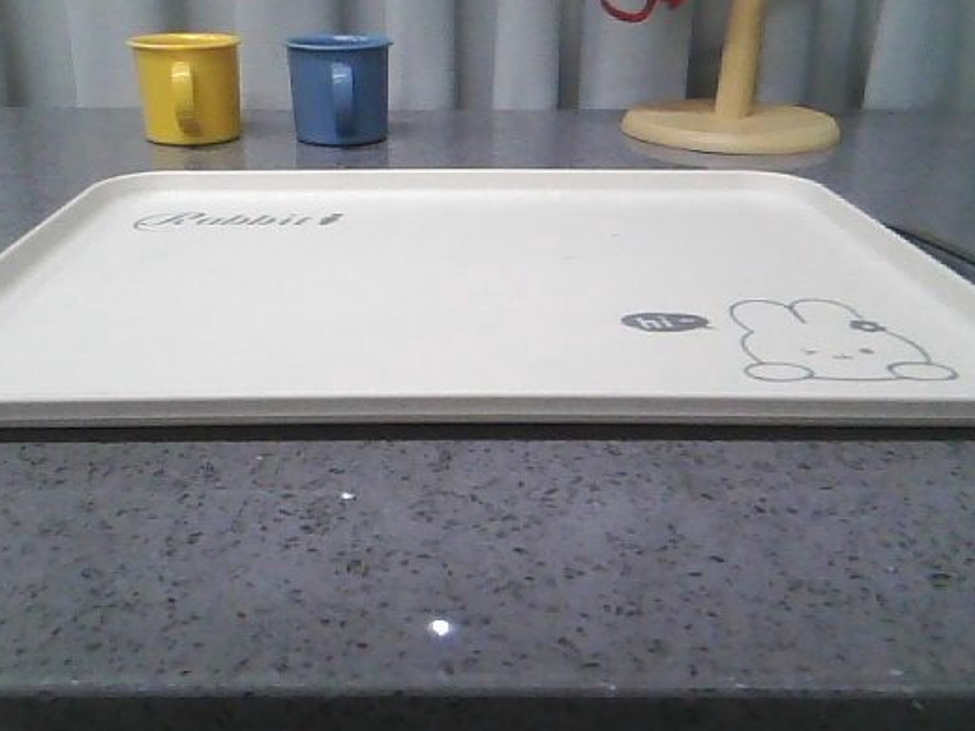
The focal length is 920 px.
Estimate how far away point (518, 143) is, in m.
0.78
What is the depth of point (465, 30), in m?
0.81
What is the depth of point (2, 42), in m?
0.80
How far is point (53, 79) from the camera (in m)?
0.83
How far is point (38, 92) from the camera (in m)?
0.84
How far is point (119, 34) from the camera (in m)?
0.75
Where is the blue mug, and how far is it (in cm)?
(340, 81), 60.4 cm
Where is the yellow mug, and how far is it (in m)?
(188, 83), 0.605 m
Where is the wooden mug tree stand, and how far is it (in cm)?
(735, 124), 66.3 cm
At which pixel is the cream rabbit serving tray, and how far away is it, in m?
(899, 328), 0.343 m
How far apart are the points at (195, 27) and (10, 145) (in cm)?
19.2
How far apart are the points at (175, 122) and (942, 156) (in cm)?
68.8
